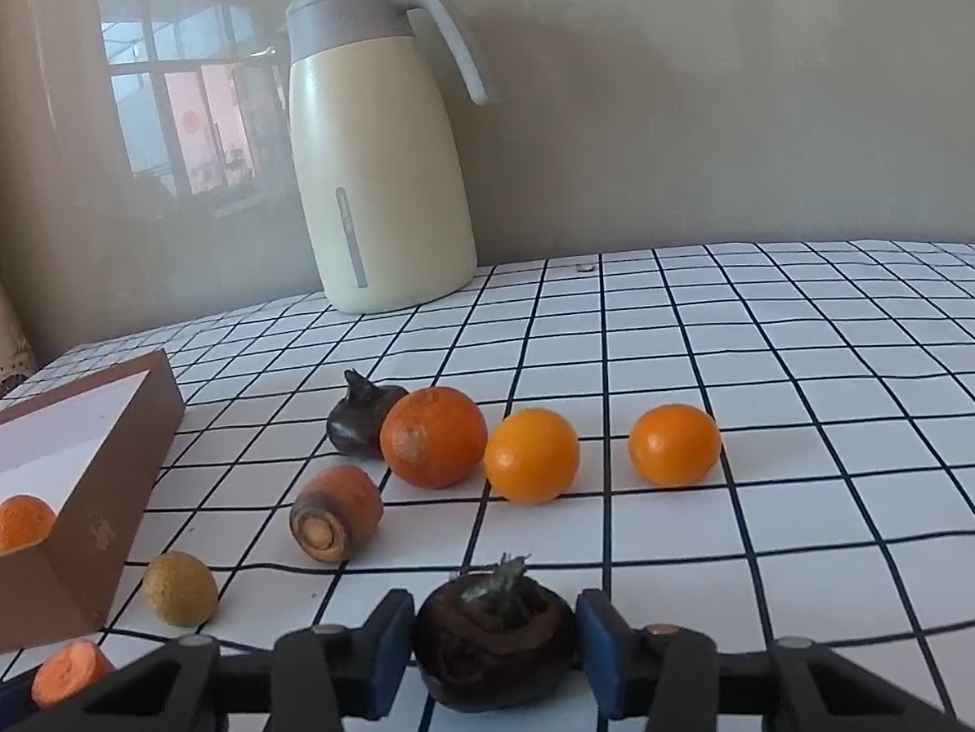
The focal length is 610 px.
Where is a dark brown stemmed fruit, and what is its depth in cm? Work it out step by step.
Location: (490, 637)
Edge pixels: (420, 668), (570, 608)
Apparent span = √((570 - 420)² + (668 - 608)²) = 162 px
True span ≈ 3.5 cm
Distance = focal length · true span / apparent span = 610 · 3.5 / 162 = 13.2 cm
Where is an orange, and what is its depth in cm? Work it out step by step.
Location: (531, 460)
Edge pixels: (484, 455), (579, 455)
Apparent span = 579 - 484 = 95 px
True span ≈ 3.4 cm
Distance = focal length · true span / apparent span = 610 · 3.4 / 95 = 21.8 cm
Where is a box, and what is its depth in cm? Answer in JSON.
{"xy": [82, 419], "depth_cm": 35.0}
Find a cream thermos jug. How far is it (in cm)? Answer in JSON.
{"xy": [381, 186], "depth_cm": 41.3}
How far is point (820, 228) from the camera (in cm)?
48.2
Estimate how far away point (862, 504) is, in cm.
19.2
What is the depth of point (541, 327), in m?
0.383
